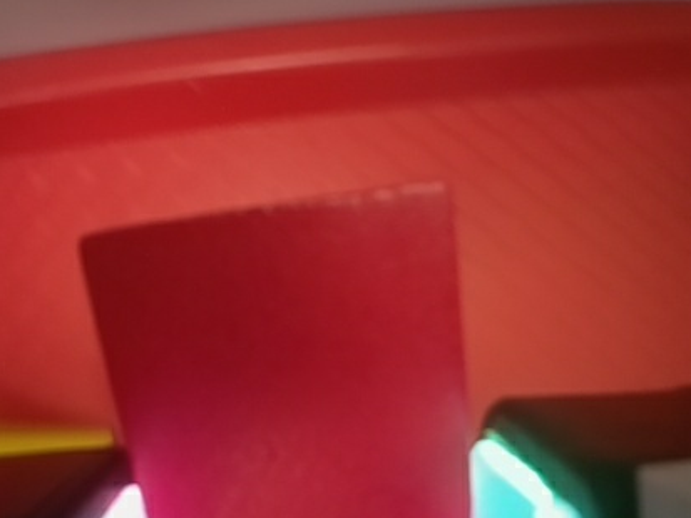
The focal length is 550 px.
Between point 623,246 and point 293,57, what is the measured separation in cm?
10.5

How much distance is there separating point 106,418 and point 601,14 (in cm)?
16.3

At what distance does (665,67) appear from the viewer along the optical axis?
15.7cm

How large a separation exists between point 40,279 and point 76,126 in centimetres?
3.8

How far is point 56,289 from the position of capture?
0.423 ft

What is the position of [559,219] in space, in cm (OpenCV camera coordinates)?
(5.9, -1.1, 15.5)

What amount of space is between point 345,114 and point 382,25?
0.023 m

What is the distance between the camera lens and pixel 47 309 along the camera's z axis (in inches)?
5.06

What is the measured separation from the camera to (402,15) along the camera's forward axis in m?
0.134

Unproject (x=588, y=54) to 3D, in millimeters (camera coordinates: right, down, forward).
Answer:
(64, -54, 147)

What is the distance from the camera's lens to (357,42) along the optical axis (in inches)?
5.16

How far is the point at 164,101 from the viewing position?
127mm

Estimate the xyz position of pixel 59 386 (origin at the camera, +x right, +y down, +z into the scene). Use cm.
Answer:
(-7.0, 3.1, 12.8)

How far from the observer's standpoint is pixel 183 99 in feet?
0.422

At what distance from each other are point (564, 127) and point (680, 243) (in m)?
0.049

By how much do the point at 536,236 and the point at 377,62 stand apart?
6.3 centimetres

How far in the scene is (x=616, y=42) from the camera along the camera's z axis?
0.146 m

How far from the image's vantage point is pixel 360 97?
0.141m
